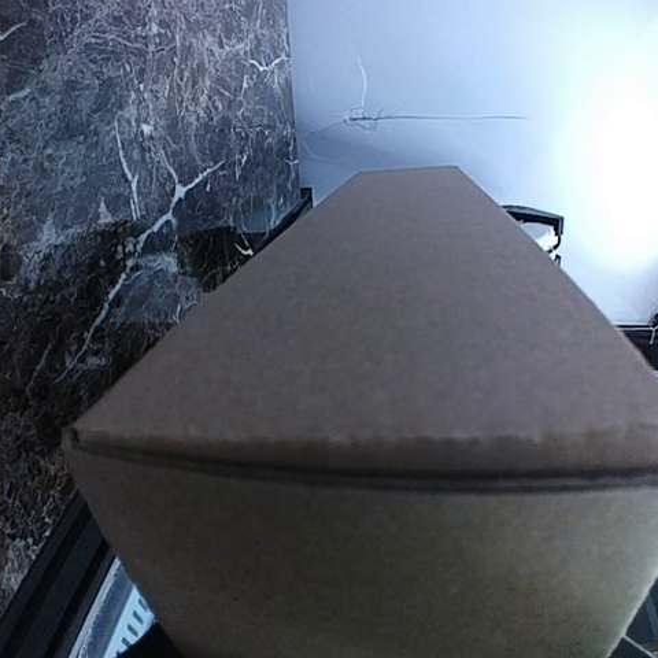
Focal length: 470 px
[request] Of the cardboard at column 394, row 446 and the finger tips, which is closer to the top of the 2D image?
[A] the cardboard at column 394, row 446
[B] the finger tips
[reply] A
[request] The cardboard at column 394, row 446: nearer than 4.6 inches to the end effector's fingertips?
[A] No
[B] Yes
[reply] B
